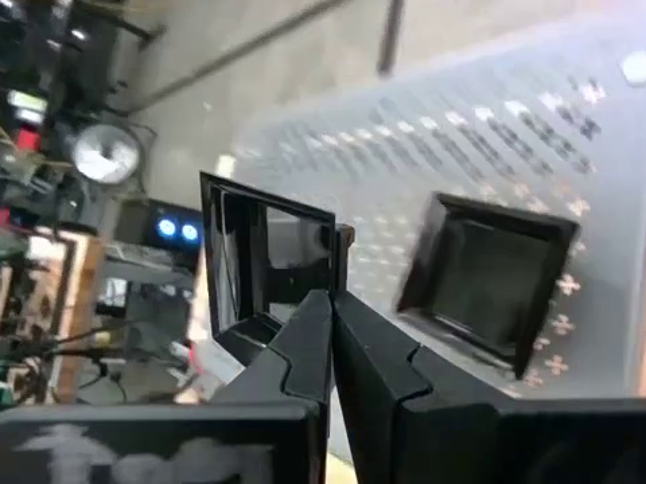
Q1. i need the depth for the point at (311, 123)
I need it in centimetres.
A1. Around 32.2 cm.

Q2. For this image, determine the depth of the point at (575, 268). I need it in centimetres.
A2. It's about 17.8 cm away.

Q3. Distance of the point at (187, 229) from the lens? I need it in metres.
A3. Close to 2.090 m.

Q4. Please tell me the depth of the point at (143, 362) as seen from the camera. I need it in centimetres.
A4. Close to 269.2 cm.

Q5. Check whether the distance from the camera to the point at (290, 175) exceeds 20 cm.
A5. Yep

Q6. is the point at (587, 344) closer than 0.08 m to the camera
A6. Nope

